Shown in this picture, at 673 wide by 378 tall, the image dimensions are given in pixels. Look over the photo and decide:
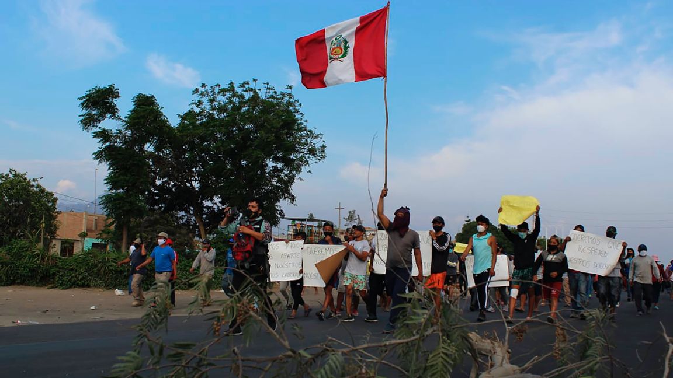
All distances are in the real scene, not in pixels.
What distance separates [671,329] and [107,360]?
30.9ft

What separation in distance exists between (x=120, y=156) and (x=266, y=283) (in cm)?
3190

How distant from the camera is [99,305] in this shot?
13414 millimetres

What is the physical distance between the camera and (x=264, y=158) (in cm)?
3697

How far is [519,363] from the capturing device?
5.29 metres

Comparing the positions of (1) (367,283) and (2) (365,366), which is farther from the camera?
(1) (367,283)

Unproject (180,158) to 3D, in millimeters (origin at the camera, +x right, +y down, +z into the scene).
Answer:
(-10272, -1978, 39312)

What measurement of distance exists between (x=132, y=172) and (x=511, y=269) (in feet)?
77.1

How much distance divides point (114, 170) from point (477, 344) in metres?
32.5

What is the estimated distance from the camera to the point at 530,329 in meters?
8.38

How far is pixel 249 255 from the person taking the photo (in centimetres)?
779

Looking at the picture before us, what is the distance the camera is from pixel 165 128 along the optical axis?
119ft

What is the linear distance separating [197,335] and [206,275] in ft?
18.6

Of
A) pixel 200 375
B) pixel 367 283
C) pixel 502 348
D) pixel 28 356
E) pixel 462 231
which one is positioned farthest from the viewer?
pixel 462 231

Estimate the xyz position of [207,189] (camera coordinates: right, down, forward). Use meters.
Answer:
(-8.62, 0.06, 39.84)

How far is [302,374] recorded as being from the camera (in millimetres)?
2977

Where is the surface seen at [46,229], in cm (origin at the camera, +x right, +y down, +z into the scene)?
(-2278, 319, 4697)

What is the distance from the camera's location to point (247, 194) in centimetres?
3741

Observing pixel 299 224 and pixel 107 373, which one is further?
pixel 299 224

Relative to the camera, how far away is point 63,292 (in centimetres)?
1630

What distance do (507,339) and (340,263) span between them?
7.48m

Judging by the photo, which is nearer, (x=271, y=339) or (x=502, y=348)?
(x=502, y=348)

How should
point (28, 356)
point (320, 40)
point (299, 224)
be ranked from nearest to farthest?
1. point (28, 356)
2. point (320, 40)
3. point (299, 224)
